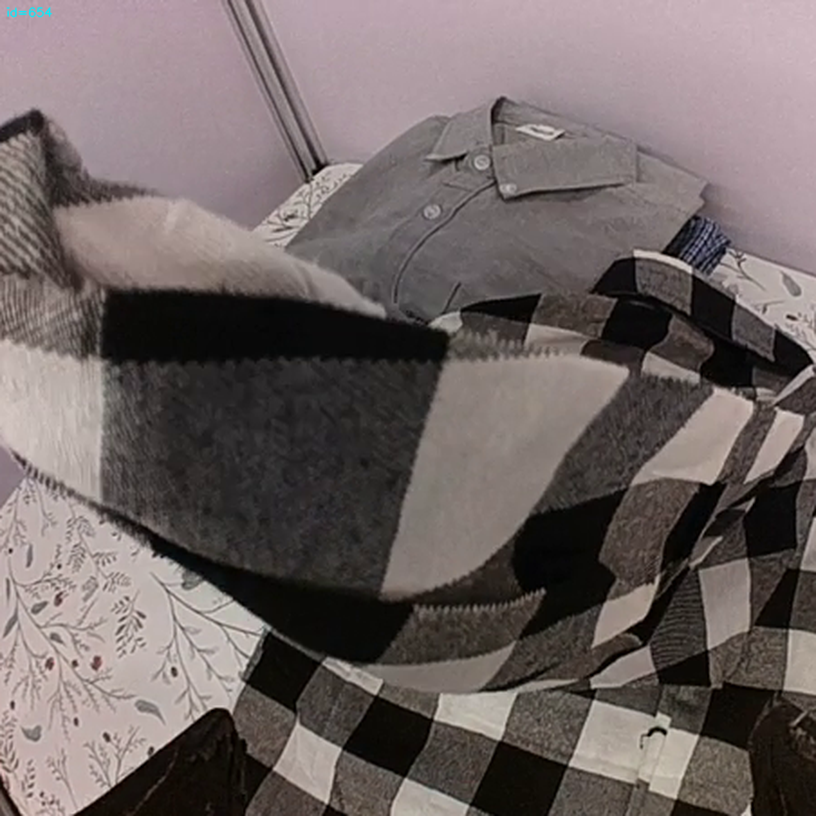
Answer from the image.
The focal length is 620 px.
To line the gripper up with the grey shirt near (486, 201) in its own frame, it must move 2.3 inches up.
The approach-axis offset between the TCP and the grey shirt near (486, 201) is 14.3 inches.
